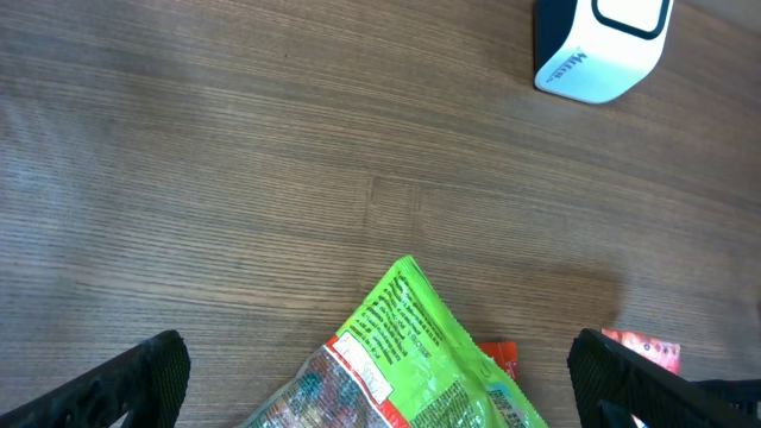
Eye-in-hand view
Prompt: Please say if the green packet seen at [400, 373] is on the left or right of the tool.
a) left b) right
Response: b) right

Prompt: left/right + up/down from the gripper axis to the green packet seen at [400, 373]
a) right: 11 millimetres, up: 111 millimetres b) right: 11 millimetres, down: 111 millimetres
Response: b) right: 11 millimetres, down: 111 millimetres

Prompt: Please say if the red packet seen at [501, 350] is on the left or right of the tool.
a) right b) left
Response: a) right

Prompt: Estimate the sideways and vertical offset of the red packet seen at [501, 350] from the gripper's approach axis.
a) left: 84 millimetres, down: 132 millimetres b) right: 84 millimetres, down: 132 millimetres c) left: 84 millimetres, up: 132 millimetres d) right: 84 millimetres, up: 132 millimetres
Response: b) right: 84 millimetres, down: 132 millimetres

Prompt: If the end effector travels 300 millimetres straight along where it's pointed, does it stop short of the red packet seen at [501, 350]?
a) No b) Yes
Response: a) No

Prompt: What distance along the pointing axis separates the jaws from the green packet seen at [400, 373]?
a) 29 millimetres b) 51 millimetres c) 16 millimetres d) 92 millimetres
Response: d) 92 millimetres

